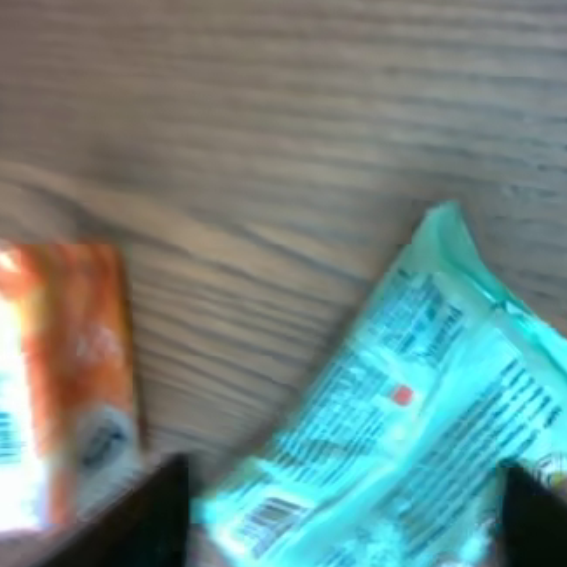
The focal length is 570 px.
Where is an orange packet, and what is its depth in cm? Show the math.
Position in the image: (28, 334)
Endpoints: (18, 245), (48, 527)
Size in the image = sqrt((48 - 18)^2 + (527 - 245)^2) = 284 px
Real size ≈ 7.2 cm
Depth = focal length * real size / size in the image = 570 * 7.2 / 284 = 14.5 cm
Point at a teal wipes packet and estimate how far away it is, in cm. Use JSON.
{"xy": [454, 393], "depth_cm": 14.8}
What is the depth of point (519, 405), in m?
0.146
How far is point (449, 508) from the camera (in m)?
0.154
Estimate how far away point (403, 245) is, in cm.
17.4
